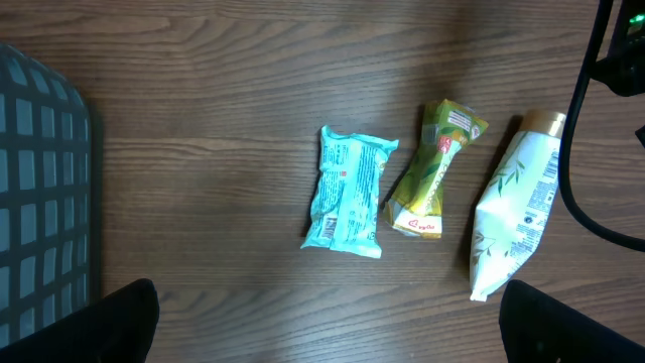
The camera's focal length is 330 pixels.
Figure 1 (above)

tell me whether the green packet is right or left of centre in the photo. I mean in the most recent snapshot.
Right.
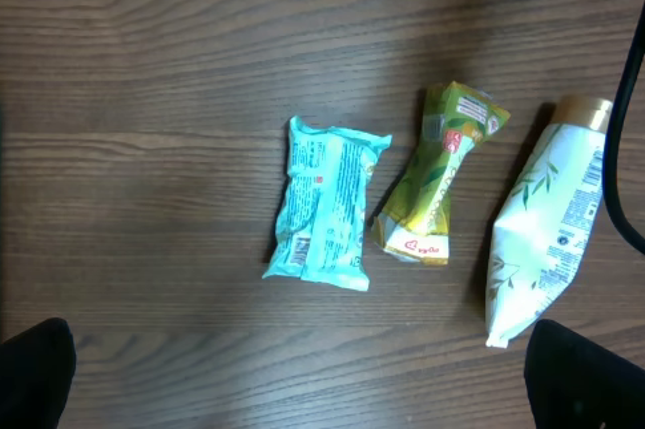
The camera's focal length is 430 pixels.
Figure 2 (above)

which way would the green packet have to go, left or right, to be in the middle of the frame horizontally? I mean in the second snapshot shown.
Left.
